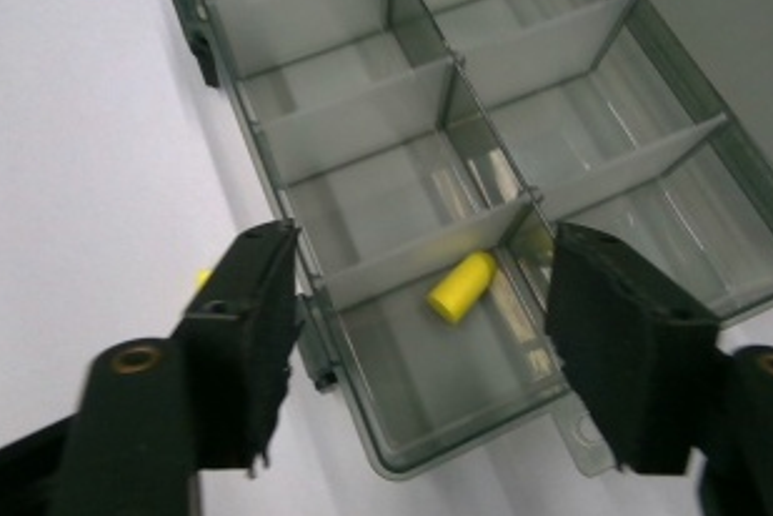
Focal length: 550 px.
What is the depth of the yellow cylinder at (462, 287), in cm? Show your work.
True span ≈ 2.5 cm
Edge pixels: (437, 313), (492, 258)
Span in pixels = sqrt((492 - 437)^2 + (313 - 258)^2) = 78 px
Depth = focal length * true span / span in pixels = 550 * 2.5 / 78 = 17.6 cm
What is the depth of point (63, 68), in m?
0.21
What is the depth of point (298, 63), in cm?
20.9
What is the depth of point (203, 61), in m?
0.19
